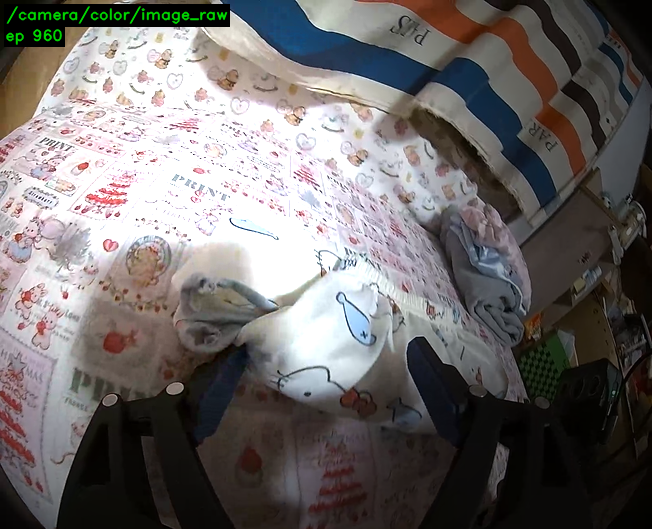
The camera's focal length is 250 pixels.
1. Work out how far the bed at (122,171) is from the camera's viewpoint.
~13.9 cm.
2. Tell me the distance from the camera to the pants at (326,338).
~10.7 cm.
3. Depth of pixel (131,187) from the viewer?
~13.4 cm.
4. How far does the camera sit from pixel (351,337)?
~11.4 cm.
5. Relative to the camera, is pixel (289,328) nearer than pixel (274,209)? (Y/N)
Y.
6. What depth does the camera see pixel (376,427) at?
~13.6 cm.
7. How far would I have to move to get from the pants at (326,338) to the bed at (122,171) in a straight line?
~19.9 cm.
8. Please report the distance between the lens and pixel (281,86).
~30.0 cm.
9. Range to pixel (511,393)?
~31.4 cm.
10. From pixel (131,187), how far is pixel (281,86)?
~28.5 cm.
